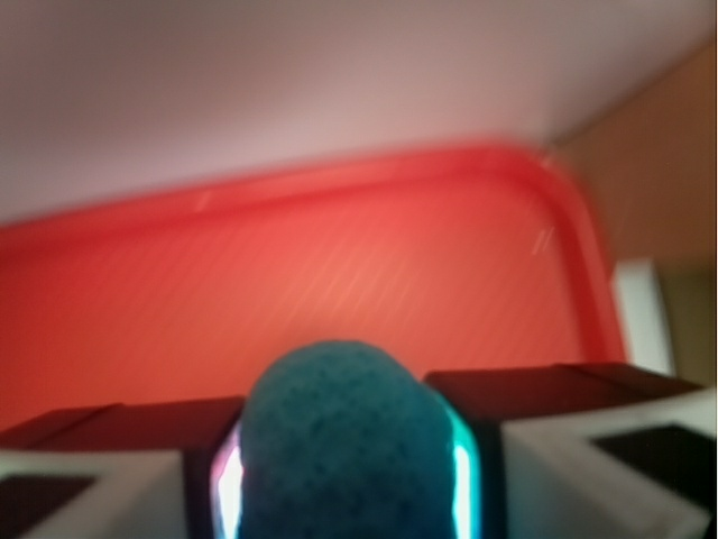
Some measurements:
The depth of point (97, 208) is 193 mm.
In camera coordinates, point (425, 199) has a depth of 203 mm.
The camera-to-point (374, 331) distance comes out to 197 mm.
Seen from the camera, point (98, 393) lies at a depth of 190 mm.
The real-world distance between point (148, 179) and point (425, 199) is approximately 145 mm.
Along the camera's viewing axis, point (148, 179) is 181 mm out.
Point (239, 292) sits 195 mm from the camera.
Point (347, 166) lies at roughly 200 mm from the camera.
